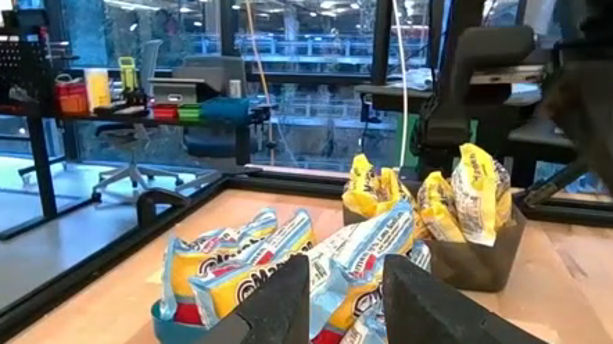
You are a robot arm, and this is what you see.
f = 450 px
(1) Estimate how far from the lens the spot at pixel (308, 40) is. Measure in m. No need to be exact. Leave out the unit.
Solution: 3.3
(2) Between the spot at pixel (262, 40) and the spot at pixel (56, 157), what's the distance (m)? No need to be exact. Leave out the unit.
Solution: 2.0
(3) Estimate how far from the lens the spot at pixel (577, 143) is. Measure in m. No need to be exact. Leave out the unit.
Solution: 0.3
